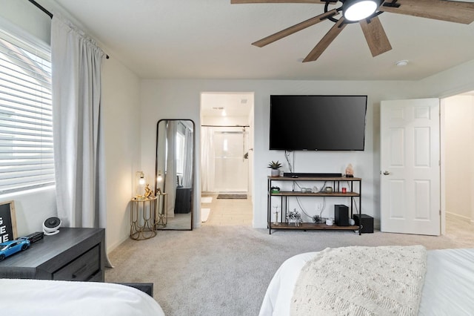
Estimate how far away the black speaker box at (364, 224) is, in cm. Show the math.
Opposite edges: (353, 218), (373, 218)
Actual span ≈ 31.9 cm
Span in pixels = 373 - 353 = 20 px
Focal length ≈ 200 px
Distance = focal length × actual span / span in pixels = 200 × 31.9 / 20 = 319.0 cm
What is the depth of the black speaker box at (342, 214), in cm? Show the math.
Opposite edges: (341, 204), (342, 226)
Actual span ≈ 33.6 cm
Span in pixels = √((342 - 341)² + (226 - 204)²) = 22 px
Distance = focal length × actual span / span in pixels = 200 × 33.6 / 22 = 305.5 cm
